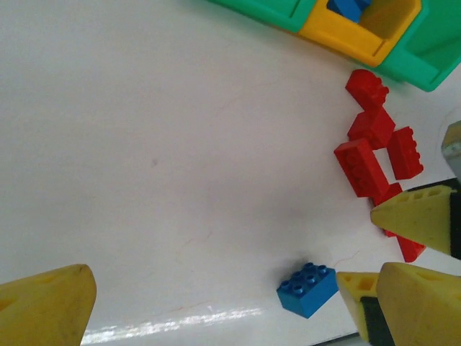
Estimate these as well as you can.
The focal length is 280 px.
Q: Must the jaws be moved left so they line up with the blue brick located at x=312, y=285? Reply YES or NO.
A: NO.
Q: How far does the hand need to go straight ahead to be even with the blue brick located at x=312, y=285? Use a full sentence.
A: Looking down the gripper's axis, the fingertips are behind the blue brick located at x=312, y=285 by 11.0 cm.
